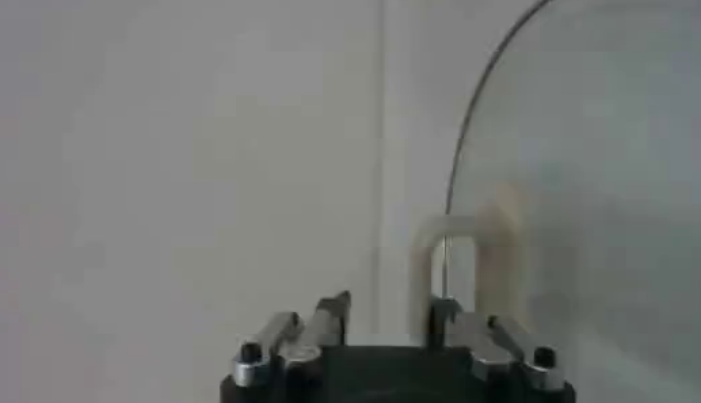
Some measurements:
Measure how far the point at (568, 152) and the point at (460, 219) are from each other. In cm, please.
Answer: 12.0 centimeters.
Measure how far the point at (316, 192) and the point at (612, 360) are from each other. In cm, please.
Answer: 41.4 centimeters.
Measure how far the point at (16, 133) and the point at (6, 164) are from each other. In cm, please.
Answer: 3.6 centimeters.
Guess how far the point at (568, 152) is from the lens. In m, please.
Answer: 0.209 meters.
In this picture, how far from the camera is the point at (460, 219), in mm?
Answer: 321 millimeters.
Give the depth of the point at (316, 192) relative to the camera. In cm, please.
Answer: 56.3 centimeters.
